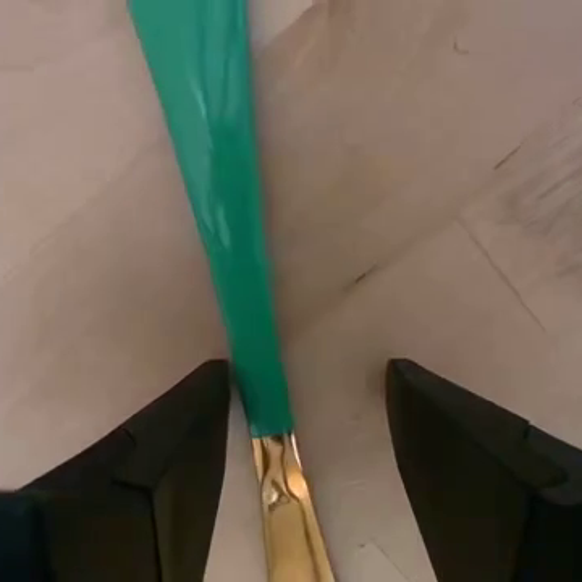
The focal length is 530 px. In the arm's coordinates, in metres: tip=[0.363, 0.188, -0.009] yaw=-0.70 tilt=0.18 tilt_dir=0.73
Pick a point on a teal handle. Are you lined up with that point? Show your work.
Teal handle: at (191, 31)
Where the gripper would land: (314, 387)
Gap right in the picture ≈ -0.023 m
Gap up in the picture ≈ 0.067 m
Picture right, in the arm's axes = (cos(yaw), sin(yaw)) = (cos(-0.70), sin(-0.70)) = (0.765, -0.644)
Picture up, in the arm's axes = (-sin(yaw), cos(yaw)) = (0.644, 0.765)
Move = gap right × picture right + gap up × picture up = -0.023 × (0.765, -0.644) + 0.067 × (0.644, 0.765) = (0.026, 0.066) m
New position = tip + move = (0.363, 0.188) + (0.026, 0.066) = (0.389, 0.254) m
Distance to move = √(0.026² + 0.066²) = 0.071 m
Lined up (within 0.02 m)? 0.071 ≥ 0.02, so no
